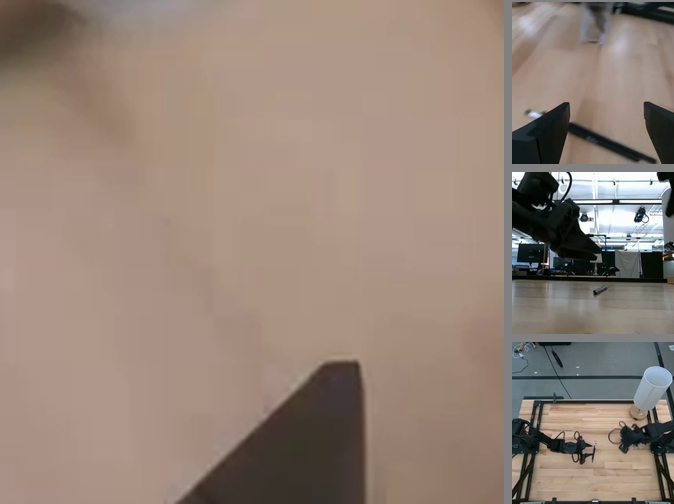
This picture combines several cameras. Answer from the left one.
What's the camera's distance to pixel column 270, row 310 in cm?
Pixel column 270, row 310 has a depth from the camera of 29.0 cm.

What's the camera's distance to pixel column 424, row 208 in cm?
Pixel column 424, row 208 has a depth from the camera of 28.9 cm.

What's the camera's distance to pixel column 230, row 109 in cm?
Pixel column 230, row 109 has a depth from the camera of 30.1 cm.

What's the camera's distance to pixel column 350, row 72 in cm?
Pixel column 350, row 72 has a depth from the camera of 29.9 cm.

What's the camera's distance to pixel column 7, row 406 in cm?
Pixel column 7, row 406 has a depth from the camera of 29.5 cm.

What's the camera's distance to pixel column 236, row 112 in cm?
Pixel column 236, row 112 has a depth from the camera of 30.1 cm.

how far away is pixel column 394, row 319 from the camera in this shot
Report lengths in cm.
The camera is separated from pixel column 394, row 319 by 28.5 cm.

